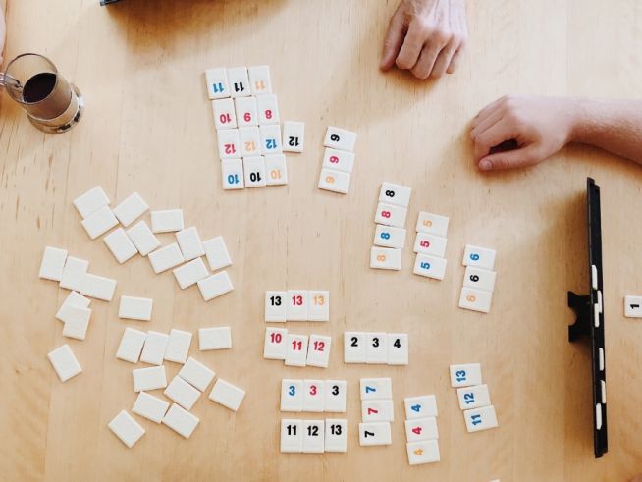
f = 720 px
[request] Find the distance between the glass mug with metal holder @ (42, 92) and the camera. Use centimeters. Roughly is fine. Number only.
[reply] 77
